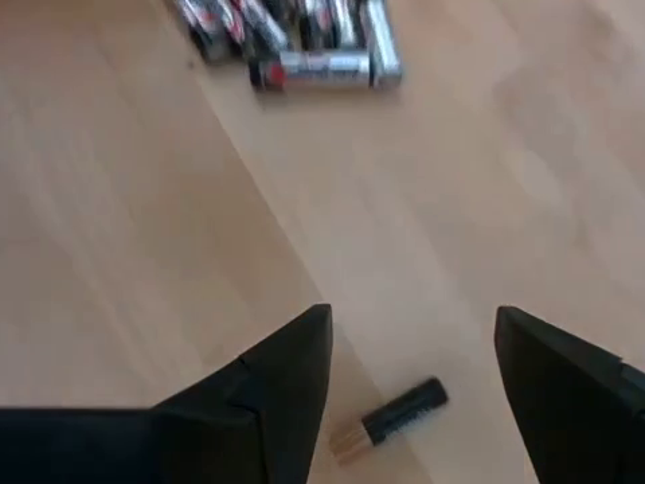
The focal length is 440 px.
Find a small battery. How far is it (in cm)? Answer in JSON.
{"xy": [329, 67], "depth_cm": 17.2}
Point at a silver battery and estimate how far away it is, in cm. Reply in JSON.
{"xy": [387, 61], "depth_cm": 17.2}
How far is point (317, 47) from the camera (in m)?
0.175
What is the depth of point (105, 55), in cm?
17.0
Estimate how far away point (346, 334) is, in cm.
14.9
